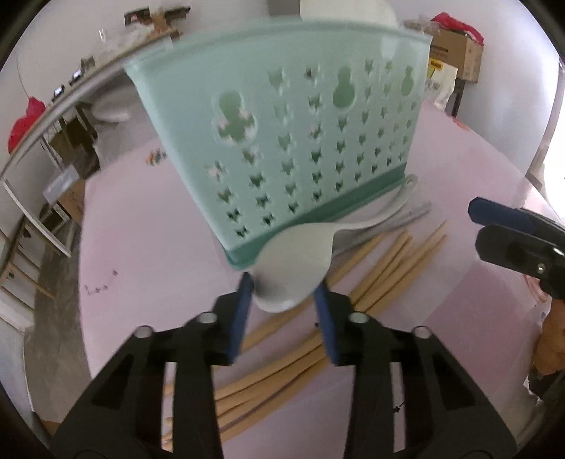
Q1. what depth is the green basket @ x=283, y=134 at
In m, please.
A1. 0.100 metres.

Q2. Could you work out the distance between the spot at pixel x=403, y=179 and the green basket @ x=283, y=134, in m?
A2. 0.151 metres.

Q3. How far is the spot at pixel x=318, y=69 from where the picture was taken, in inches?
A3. 3.2 inches.

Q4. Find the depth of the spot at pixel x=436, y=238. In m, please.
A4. 0.147 metres.

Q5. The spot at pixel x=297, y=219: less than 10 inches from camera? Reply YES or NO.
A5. YES.

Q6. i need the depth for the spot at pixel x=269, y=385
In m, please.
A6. 0.102 metres.

